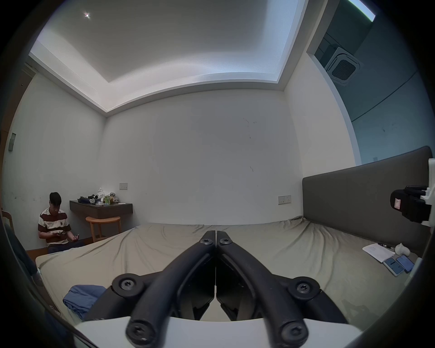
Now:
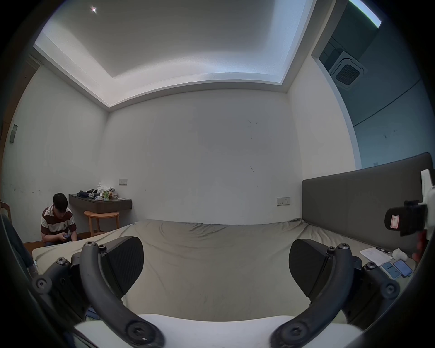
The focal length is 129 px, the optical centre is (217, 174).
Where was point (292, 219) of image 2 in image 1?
[293, 217]
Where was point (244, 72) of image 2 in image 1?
[240, 71]
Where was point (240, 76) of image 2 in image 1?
[236, 76]
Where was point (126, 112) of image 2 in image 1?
[124, 116]
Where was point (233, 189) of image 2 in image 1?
[234, 190]
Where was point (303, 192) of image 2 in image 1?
[303, 189]
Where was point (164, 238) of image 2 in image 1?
[167, 242]
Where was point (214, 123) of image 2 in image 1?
[212, 124]
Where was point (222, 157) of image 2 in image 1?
[221, 158]
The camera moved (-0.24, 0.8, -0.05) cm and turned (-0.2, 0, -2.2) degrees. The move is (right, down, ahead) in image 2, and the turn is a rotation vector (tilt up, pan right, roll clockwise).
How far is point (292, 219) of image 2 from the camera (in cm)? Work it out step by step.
Match in image 1: (293, 217)
Lens distortion: too large to triangulate
Estimated depth ≈ 137.8 cm
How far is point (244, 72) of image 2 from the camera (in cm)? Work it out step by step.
Match in image 1: (240, 71)
Lens distortion: too large to triangulate
Estimated depth ≈ 160.6 cm
